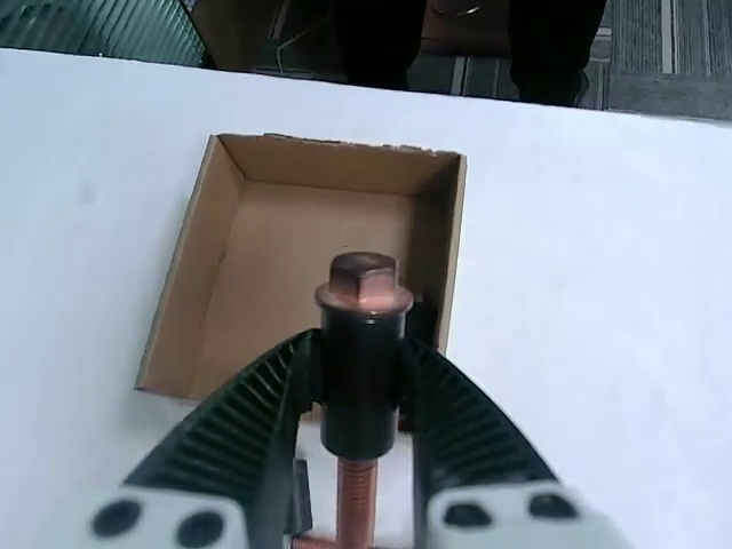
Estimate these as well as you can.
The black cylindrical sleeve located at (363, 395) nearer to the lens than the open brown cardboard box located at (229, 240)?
yes
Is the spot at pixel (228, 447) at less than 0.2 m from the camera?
yes
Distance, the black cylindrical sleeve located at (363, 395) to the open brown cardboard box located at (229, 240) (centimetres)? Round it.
roughly 23 cm
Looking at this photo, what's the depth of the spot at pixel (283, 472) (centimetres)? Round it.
roughly 10 cm
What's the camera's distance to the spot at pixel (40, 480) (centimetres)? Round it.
roughly 29 cm
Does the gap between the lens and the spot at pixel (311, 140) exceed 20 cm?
yes
